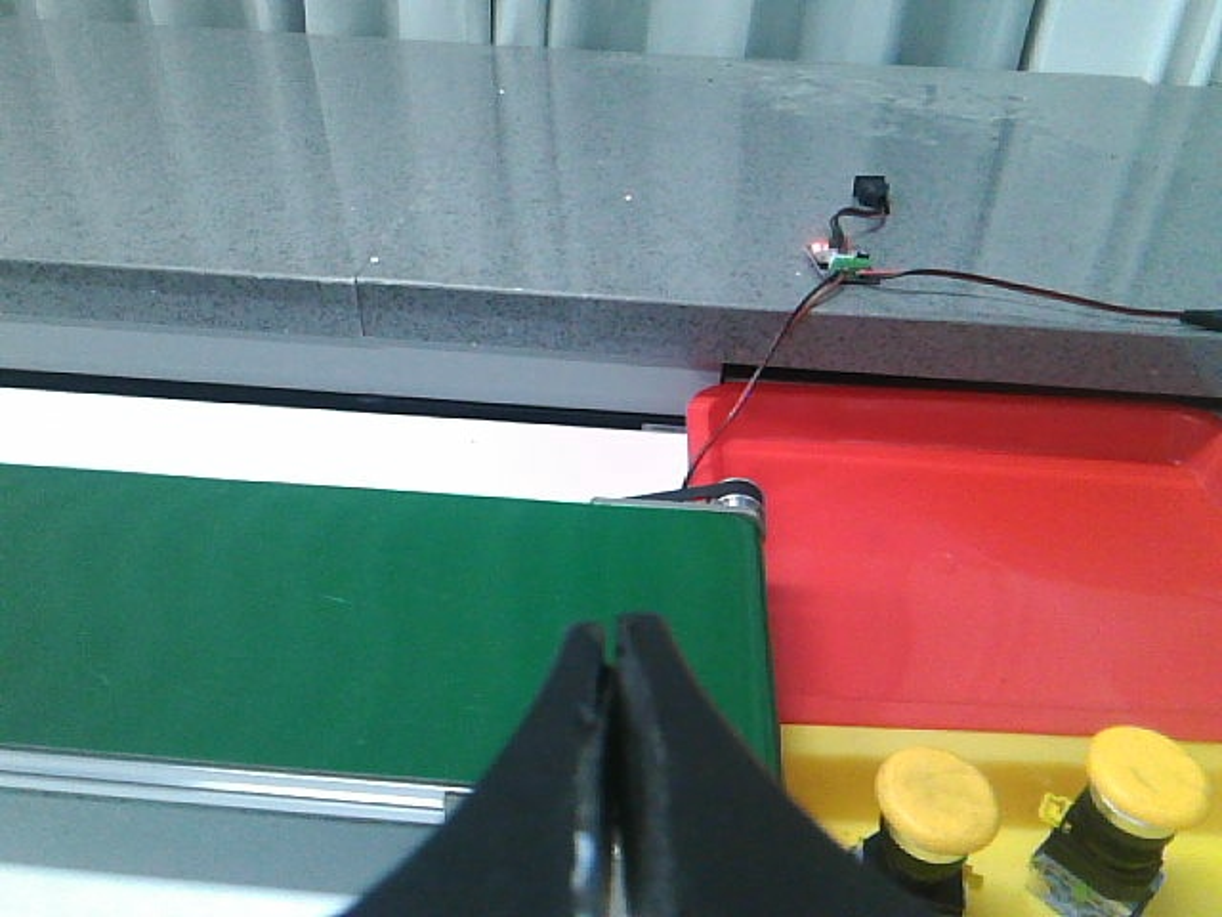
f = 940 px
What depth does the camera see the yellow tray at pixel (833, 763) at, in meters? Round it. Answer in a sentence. The estimated depth of the yellow tray at pixel (833, 763) from the camera is 0.37 m.
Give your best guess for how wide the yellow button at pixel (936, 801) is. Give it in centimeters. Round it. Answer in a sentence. To fit around the yellow button at pixel (936, 801), the fingers should spread 4 cm.
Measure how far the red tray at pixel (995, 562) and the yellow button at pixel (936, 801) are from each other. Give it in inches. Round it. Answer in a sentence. The real-world distance between the red tray at pixel (995, 562) and the yellow button at pixel (936, 801) is approximately 9 in.
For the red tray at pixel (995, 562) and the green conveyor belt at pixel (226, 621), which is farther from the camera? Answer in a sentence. Of the red tray at pixel (995, 562) and the green conveyor belt at pixel (226, 621), the one sitting further away is the red tray.
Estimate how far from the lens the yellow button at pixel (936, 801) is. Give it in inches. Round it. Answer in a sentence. The range from the camera to the yellow button at pixel (936, 801) is 12 in.
